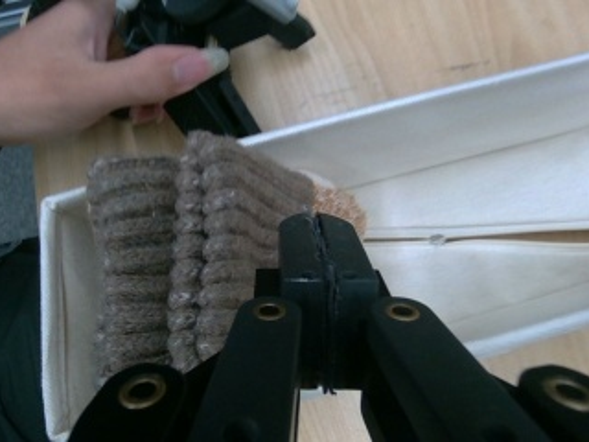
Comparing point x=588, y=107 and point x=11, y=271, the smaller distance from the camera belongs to point x=588, y=107.
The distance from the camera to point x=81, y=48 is 191 mm.
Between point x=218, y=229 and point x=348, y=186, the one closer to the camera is point x=218, y=229.
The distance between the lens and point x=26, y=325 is 297 mm.
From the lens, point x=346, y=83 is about 293 mm away.
